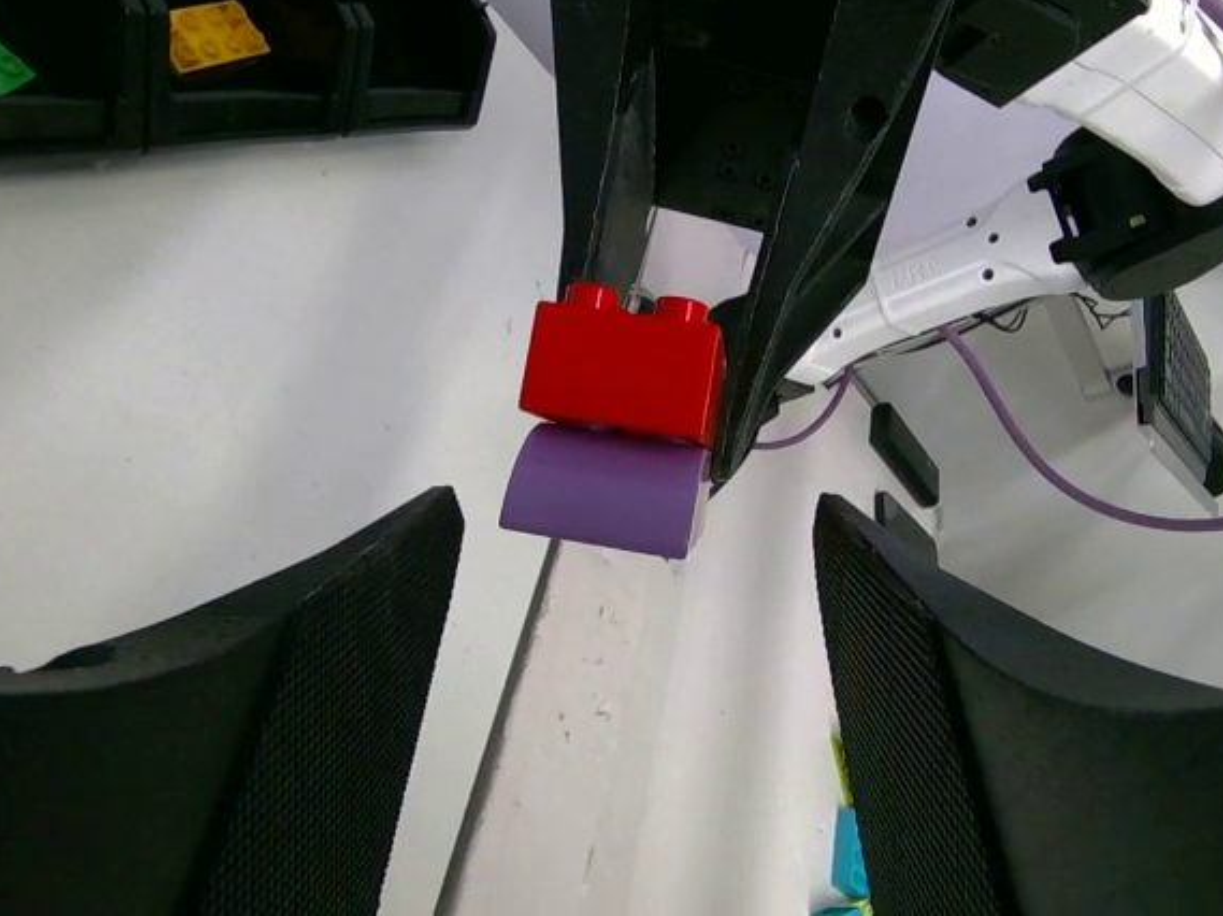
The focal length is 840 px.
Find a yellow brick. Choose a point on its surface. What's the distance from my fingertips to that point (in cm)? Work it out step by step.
Where the fingertips would meet: pixel (632, 505), depth ≈ 14.9 cm
Yellow brick: pixel (220, 35), depth ≈ 45.9 cm
Ahead = object depth - fingertip depth = 45.9 - 14.9 = 31.0 cm
Right of the fingertips ≈ -24.0 cm
Down from the fingertips ≈ -22.2 cm
Straight-line distance = √(ahead² + right² + down²) = √(31.0² + (-24.0)² + (-22.2)²) = 45.1 cm
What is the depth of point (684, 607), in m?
0.668
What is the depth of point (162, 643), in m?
0.080
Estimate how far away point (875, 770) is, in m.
0.104
